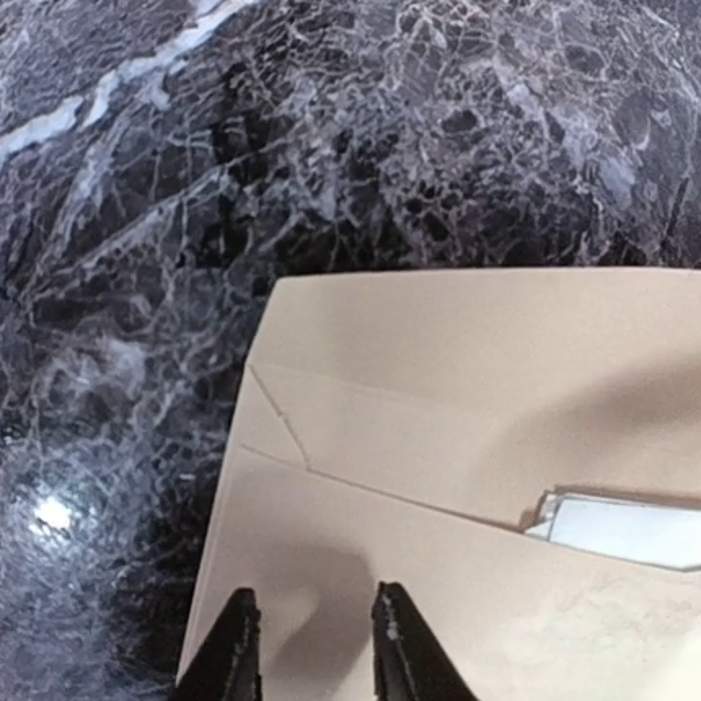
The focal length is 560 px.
Input: Determine if the end effector, advanced 1 cm along its pointing direction, would still be short of the kraft-brown envelope.
A) Yes
B) No
Output: A) Yes
Input: Please report the up or down distance, in the wrist camera image, between the gripper's pointing line and the kraft-brown envelope.
A) 3 cm down
B) 3 cm up
Output: B) 3 cm up
Input: I'm aiming for the kraft-brown envelope: left or right from here?
A) left
B) right
Output: B) right
